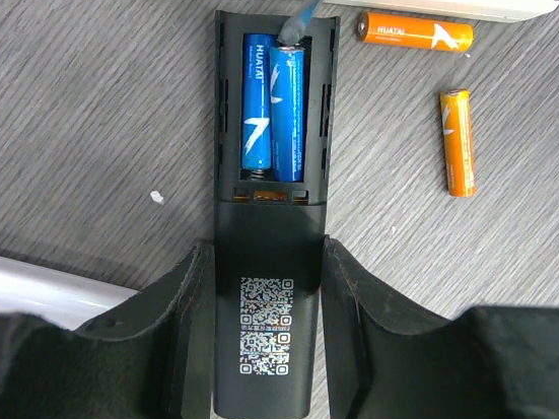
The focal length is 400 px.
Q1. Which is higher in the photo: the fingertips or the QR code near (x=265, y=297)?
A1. the fingertips

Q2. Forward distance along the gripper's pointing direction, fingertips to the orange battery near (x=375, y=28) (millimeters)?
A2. 54

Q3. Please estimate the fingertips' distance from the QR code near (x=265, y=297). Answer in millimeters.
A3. 19

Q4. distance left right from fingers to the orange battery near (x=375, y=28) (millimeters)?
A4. right 38

